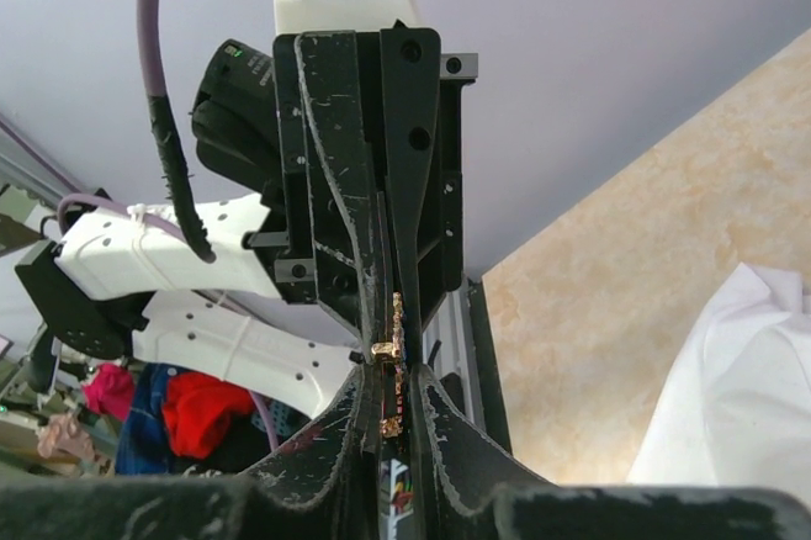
[request] L/R offset to the cloth seen at (793,413) from the tips? Give it in millimeters.
[reply] To be in line with the cloth seen at (793,413), the fingertips should slide 199 mm right.
[request] What's the along-axis gap between the gripper tips and the cloth seen at (793,413)? Give it in millimeters.
[reply] Looking down the gripper's axis, the fingertips are behind the cloth seen at (793,413) by 48 mm.
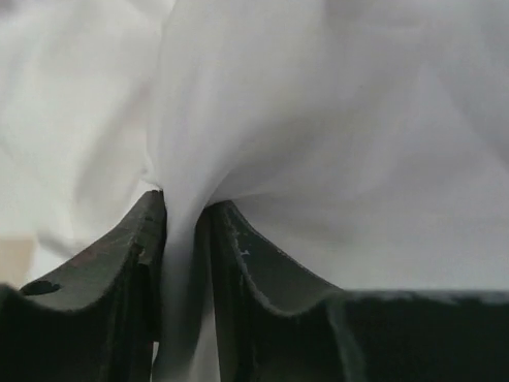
[request] L/R offset to the cloth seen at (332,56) from the tips? Give it in millimeters.
[reply] To be in line with the cloth, the fingertips should slide 69 mm right.
[request] What's the along-axis gap between the gripper tips and the cloth? Give it in millimeters.
[reply] Looking down the gripper's axis, the fingertips are behind the cloth by 86 mm.
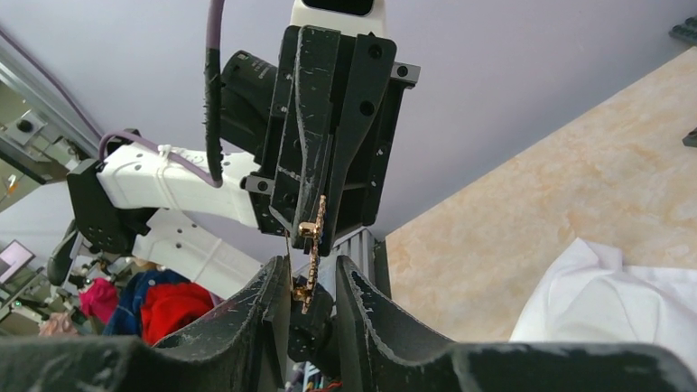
[request] L/R offset to the cloth seen at (601,301) from the tips? Give it in millimeters.
[reply] To be in line with the cloth seen at (601,301), the fingertips should slide 202 mm right.
[request] What's the along-axis gap between the gripper tips and the cloth seen at (601,301)? Give it in millimeters.
[reply] Looking down the gripper's axis, the fingertips are behind the cloth seen at (601,301) by 45 mm.
